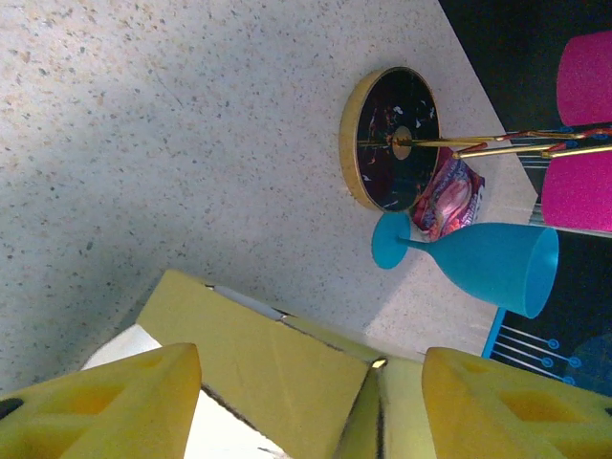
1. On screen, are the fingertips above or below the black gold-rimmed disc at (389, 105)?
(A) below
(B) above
A
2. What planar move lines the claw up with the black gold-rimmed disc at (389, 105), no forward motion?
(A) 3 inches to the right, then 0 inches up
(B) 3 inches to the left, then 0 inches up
A
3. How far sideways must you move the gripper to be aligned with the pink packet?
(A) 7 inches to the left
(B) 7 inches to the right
B
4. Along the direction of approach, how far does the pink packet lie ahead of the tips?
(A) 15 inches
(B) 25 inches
A
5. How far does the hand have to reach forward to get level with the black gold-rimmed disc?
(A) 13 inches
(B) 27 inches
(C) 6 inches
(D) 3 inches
A
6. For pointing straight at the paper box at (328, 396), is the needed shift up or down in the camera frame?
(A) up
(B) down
B
